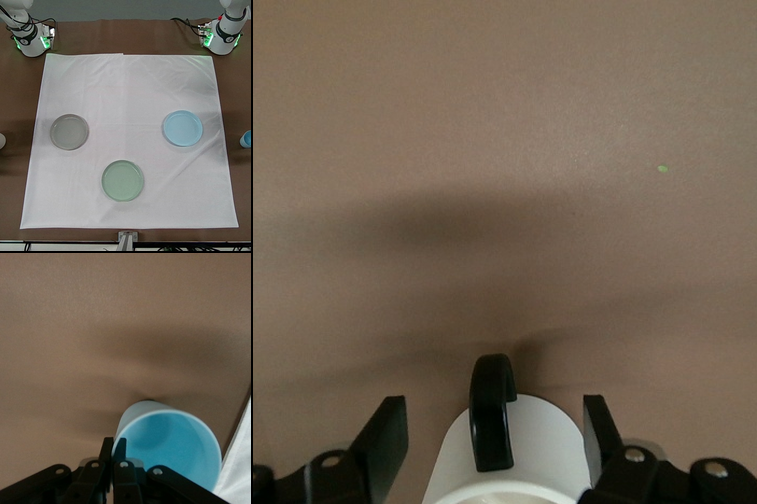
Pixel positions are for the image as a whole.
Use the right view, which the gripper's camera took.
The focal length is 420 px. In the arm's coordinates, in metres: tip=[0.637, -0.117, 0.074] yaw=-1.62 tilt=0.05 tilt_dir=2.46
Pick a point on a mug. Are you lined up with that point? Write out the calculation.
Mug: pixel (546, 452)
Going straight down, the gripper lands at: (498, 385)
Gap right in the image ≈ 0.022 m
Gap up in the image ≈ -0.035 m
Image right, in the arm's axes = (cos(yaw), sin(yaw)) = (cos(-1.62), sin(-1.62)) = (-0.049, -0.999)
Image up, in the arm's axes = (-sin(yaw), cos(yaw)) = (0.999, -0.049)
Move = gap right × image right + gap up × image up = 0.022 × (-0.049, -0.999) + (-0.035) × (0.999, -0.049) = (-0.036, -0.020) m
New position = tip + move = (0.637, -0.117) + (-0.036, -0.020) = (0.601, -0.137) m
Length of the move = √((-0.036)² + (-0.020)²) = 0.041 m
Lined up (within 0.02 m)? 0.041 ≥ 0.02, so no
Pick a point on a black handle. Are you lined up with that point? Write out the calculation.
Black handle: pixel (493, 415)
Going straight down, the gripper lands at: (498, 385)
Gap right in the image ≈ -0.002 m
Gap up in the image ≈ -0.008 m
Image right, in the arm's axes = (cos(yaw), sin(yaw)) = (cos(-1.62), sin(-1.62)) = (-0.049, -0.999)
Image up, in the arm's axes = (-sin(yaw), cos(yaw)) = (0.999, -0.049)
Move = gap right × image right + gap up × image up = -0.002 × (-0.049, -0.999) + (-0.008) × (0.999, -0.049) = (-0.008, 0.002) m
New position = tip + move = (0.637, -0.117) + (-0.008, 0.002) = (0.629, -0.115) m
Length of the move = √((-0.008)² + 0.002²) = 0.008 m
Lined up (within 0.02 m)? 0.008 < 0.02, so yes
